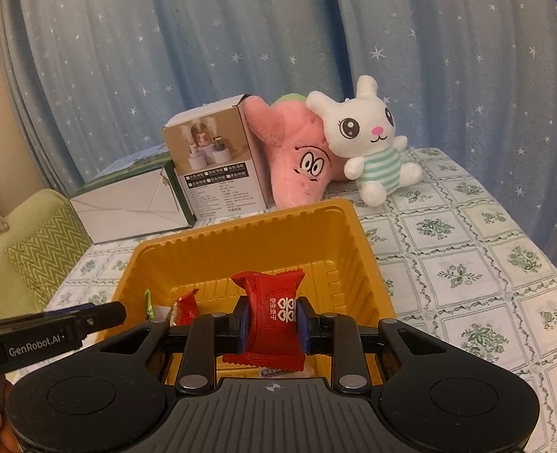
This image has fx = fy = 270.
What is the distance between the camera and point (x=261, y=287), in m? That's 0.139m.
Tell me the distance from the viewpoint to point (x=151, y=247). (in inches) 12.5in.
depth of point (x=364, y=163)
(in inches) I'd say 14.6in.
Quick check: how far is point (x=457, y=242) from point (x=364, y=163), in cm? ~17.0cm
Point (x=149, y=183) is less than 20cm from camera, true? nope
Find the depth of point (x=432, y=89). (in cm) About 47.8cm from the camera.
